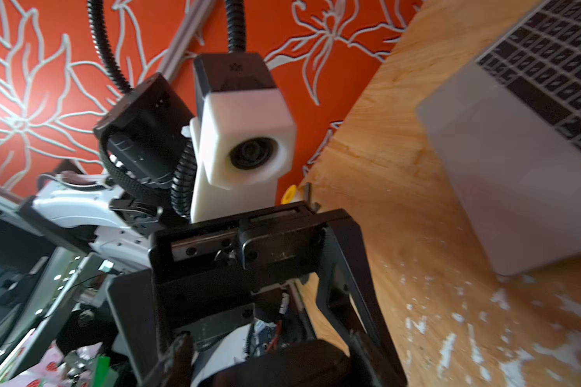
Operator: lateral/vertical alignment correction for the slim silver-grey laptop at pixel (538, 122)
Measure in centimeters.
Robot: right 26.3 centimeters / up 3.7 centimeters
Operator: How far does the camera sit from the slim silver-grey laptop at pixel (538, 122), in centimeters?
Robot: 26.0 centimeters
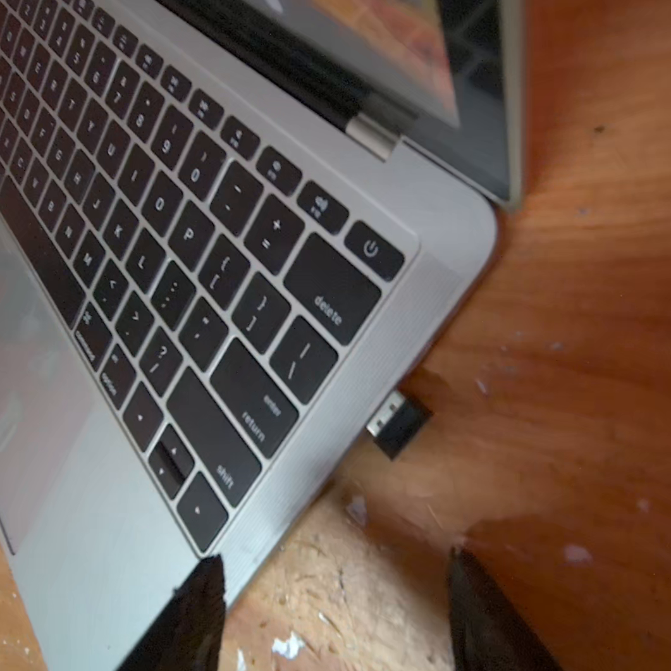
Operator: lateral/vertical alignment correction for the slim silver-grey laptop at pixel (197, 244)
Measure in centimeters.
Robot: left 4.6 centimeters / up 5.2 centimeters
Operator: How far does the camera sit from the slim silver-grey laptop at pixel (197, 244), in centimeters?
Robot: 13.5 centimeters
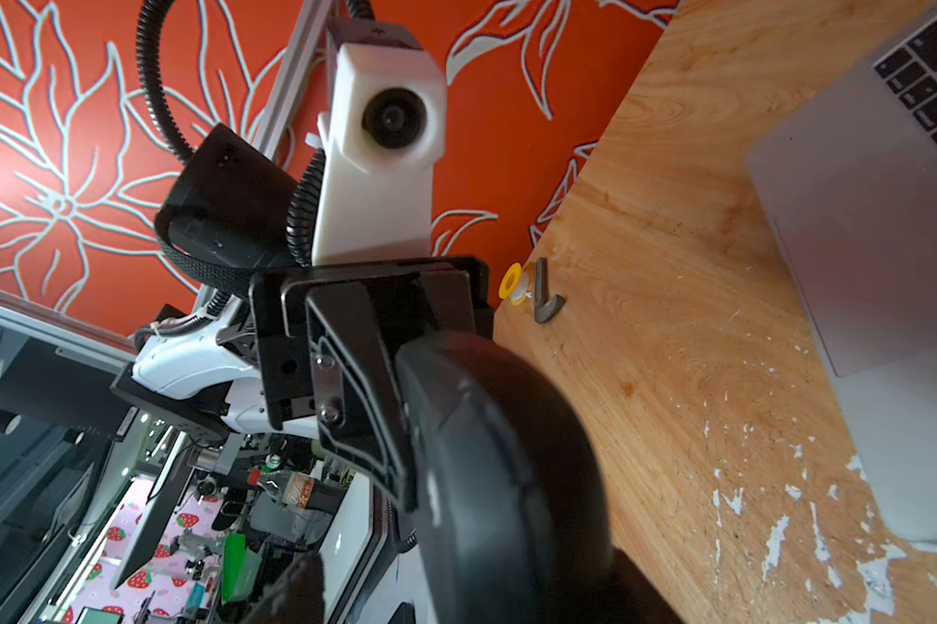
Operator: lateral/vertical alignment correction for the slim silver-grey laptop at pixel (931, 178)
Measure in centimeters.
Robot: right 27.3 centimeters / up 4.5 centimeters
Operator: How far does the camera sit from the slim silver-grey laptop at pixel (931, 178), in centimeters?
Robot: 25.8 centimeters
